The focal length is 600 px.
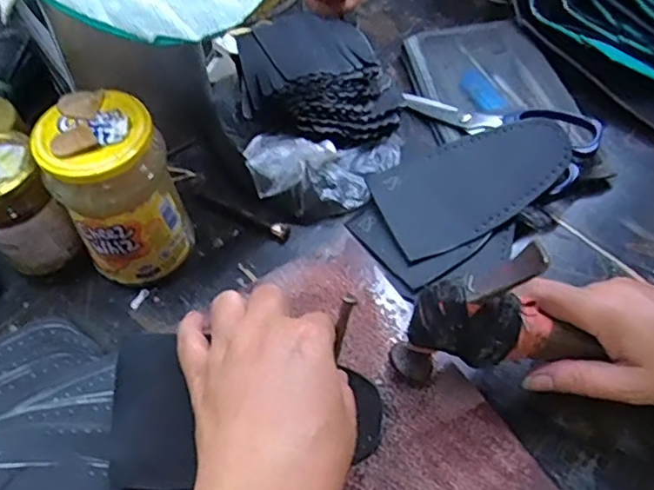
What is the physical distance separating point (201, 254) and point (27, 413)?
0.171 m

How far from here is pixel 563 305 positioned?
0.350 metres

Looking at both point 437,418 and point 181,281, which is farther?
point 181,281

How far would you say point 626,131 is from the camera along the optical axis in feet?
1.692

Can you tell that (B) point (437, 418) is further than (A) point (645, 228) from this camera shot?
No

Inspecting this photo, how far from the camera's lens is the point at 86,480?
13.21 inches

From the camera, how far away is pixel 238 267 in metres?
0.462

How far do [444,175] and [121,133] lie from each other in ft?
0.819

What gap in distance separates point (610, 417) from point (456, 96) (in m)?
0.307

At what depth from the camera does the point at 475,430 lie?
0.365 metres

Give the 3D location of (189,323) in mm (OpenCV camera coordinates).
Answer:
(-76, 43, 327)

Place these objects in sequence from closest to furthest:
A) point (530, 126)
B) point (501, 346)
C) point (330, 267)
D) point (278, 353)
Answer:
1. point (278, 353)
2. point (501, 346)
3. point (330, 267)
4. point (530, 126)

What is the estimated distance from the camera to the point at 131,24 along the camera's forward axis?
0.319 meters

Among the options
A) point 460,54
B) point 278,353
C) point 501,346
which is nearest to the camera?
point 278,353

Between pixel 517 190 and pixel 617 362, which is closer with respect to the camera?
pixel 617 362

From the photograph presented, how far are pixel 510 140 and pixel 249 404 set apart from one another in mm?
320

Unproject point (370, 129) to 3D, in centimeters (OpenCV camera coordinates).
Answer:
(3.6, -9.5, 49.0)

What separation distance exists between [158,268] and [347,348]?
152 mm

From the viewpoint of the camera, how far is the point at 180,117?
49.2cm

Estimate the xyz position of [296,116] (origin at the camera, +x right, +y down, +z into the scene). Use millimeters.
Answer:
(-24, -99, 461)

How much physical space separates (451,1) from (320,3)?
18.5cm

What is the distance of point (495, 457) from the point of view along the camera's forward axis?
1.167 ft

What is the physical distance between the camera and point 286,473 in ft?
0.788
